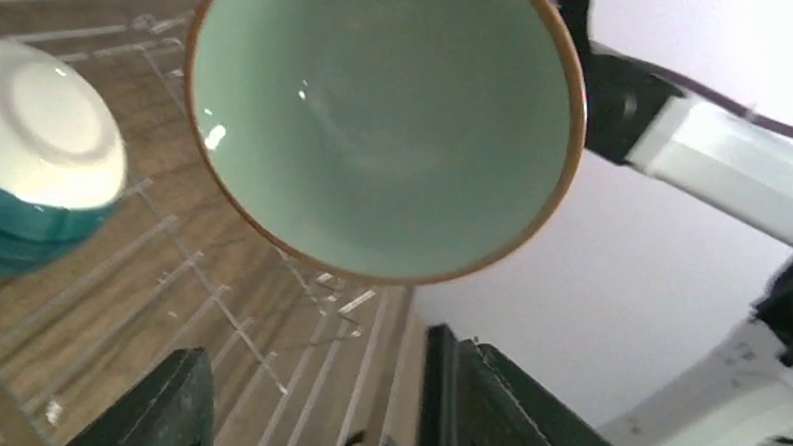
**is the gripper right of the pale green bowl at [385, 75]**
No

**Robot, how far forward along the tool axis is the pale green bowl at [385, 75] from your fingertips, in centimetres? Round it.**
11 cm

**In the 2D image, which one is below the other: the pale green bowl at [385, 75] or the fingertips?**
The fingertips

